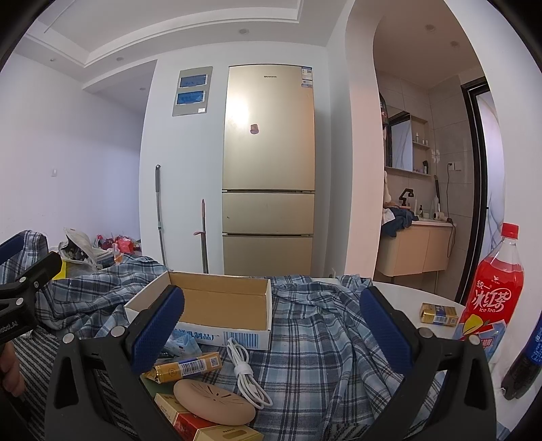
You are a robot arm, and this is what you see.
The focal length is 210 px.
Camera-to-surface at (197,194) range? approx. 1.66 meters
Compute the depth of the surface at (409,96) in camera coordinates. approx. 1.48 meters
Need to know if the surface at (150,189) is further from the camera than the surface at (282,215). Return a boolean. true
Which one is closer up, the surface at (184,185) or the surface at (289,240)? the surface at (289,240)
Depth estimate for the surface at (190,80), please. approx. 1.48 meters
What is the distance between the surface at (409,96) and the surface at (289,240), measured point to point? approx. 1.98 meters
